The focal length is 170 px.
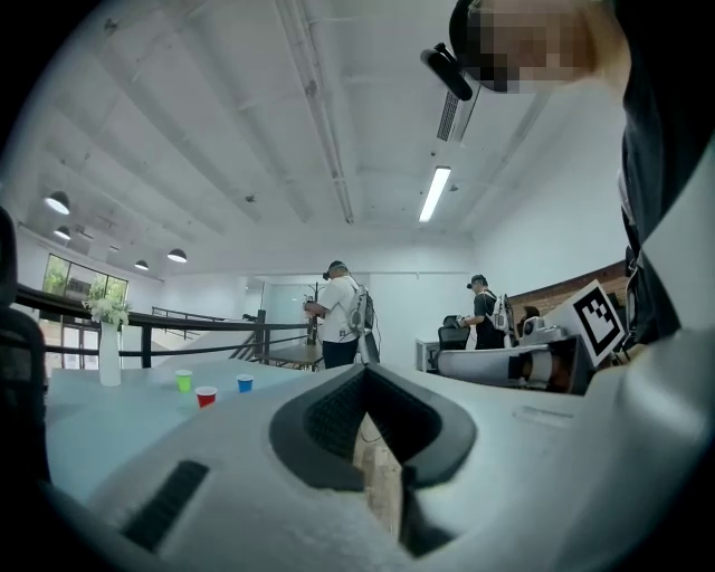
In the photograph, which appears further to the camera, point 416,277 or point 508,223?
point 416,277

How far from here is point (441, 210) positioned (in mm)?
3267

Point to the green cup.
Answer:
[183, 380]

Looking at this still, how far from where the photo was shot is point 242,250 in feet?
14.092

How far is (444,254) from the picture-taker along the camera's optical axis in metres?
3.711

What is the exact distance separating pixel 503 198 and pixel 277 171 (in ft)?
14.144

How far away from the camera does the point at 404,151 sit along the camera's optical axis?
2.186m

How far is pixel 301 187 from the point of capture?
3.147 m

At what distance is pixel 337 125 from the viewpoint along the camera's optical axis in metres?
1.687

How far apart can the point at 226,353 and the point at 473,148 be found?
198.15 inches

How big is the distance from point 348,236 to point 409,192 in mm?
1751

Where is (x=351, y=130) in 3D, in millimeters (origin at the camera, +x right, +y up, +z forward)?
(-155, 2070, 1835)

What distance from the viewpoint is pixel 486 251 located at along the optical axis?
3.152 meters

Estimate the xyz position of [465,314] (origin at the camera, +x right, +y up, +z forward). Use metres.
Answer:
(2.291, -0.747, 3.376)

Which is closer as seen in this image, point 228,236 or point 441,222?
point 441,222

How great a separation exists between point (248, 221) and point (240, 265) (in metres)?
1.286

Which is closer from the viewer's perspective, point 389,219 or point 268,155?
point 268,155

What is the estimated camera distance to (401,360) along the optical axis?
10.777ft
